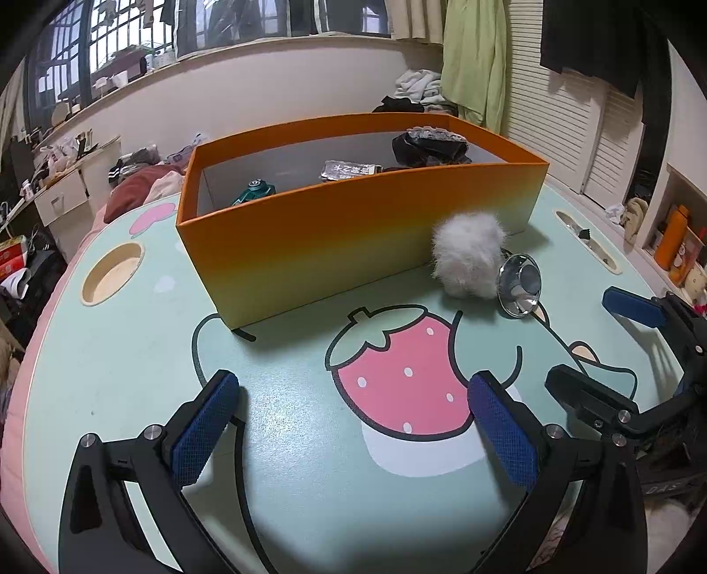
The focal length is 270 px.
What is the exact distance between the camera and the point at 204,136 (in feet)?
3.52

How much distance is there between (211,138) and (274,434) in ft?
4.96

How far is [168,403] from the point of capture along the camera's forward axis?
10.5 centimetres

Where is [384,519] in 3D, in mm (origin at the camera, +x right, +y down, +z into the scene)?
(12, 85, 78)

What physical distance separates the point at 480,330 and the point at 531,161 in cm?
14.7

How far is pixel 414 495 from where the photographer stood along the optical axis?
0.08m

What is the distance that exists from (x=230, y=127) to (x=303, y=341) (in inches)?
57.21

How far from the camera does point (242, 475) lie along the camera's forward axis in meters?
0.09

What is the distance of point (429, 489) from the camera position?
85 mm

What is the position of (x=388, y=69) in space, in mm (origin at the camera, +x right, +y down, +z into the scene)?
(199, -1235, 1081)

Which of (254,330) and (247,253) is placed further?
(254,330)

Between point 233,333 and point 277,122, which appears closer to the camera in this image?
point 233,333

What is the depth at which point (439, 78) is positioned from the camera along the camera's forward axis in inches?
41.26

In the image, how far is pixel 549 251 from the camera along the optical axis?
0.612ft

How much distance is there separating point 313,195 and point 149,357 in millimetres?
127

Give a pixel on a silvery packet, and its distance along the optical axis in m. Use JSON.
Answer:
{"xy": [348, 170], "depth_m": 0.171}

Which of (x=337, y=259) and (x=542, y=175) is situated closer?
(x=337, y=259)

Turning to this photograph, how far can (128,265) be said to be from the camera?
0.18 meters
